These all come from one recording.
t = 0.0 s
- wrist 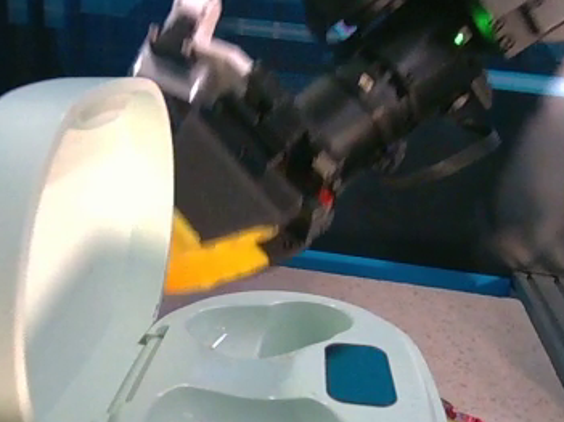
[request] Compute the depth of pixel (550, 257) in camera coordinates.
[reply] 69.6cm
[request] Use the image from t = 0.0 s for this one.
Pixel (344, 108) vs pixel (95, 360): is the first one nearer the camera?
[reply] No
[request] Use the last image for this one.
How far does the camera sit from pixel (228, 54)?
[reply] 31.3cm
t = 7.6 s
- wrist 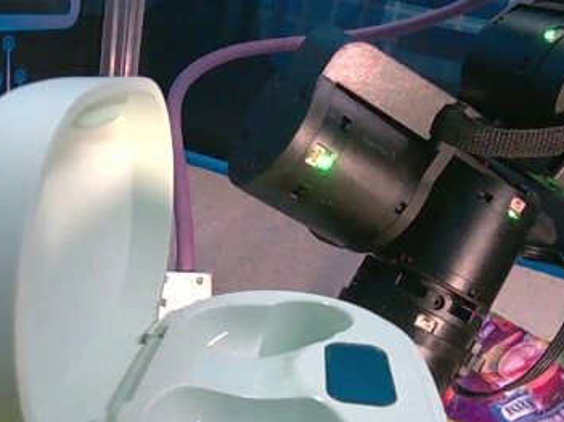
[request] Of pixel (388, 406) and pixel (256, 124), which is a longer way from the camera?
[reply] Pixel (256, 124)
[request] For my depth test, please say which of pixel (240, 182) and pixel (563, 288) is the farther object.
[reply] Pixel (563, 288)
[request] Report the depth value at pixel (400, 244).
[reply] 24.6cm
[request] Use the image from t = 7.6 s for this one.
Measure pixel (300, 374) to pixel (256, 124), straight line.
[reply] 17.5cm
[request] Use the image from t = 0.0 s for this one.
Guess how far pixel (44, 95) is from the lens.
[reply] 6.3cm
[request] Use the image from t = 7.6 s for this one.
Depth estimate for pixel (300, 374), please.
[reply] 7.5cm
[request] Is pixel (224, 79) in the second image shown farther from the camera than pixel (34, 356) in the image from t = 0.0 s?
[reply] Yes
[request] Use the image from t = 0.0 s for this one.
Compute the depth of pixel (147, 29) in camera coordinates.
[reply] 68.0cm
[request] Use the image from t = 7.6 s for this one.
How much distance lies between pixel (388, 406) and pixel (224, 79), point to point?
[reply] 80.8cm
